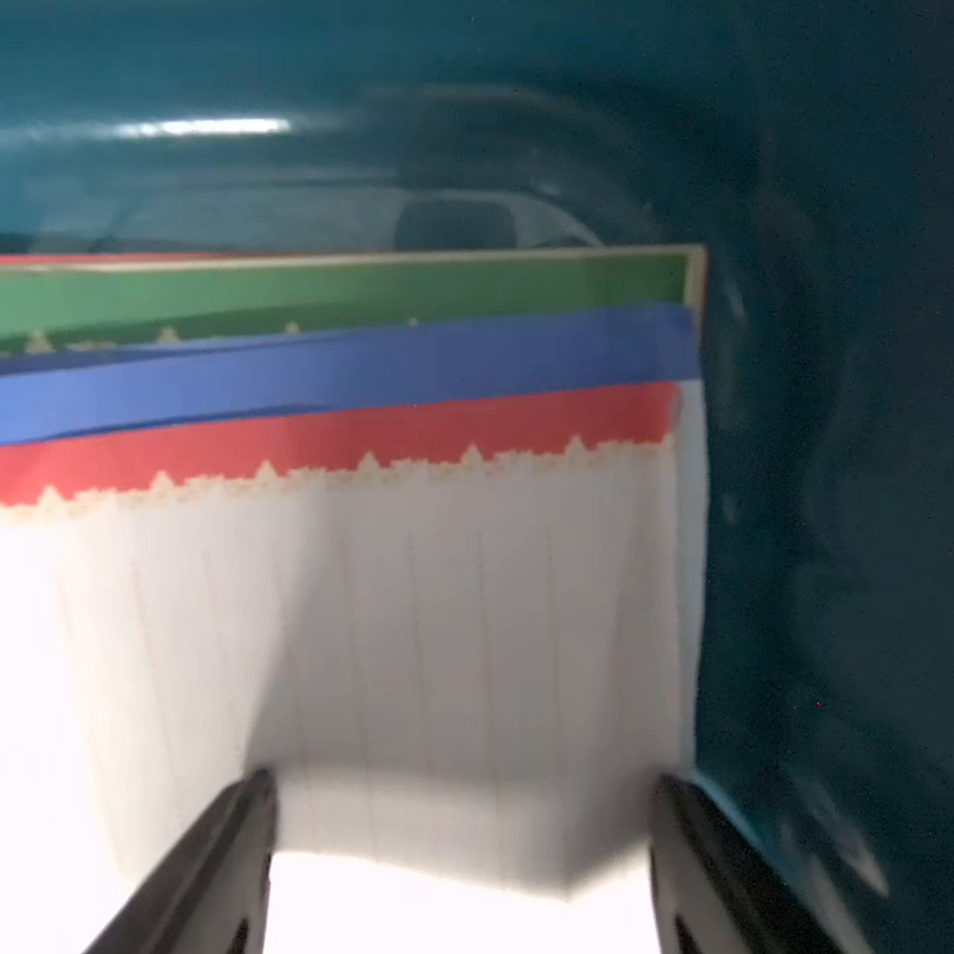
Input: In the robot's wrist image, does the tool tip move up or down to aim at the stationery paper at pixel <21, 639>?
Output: up
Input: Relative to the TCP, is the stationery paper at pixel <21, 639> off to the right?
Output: No
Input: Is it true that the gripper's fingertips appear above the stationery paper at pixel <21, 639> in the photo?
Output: No
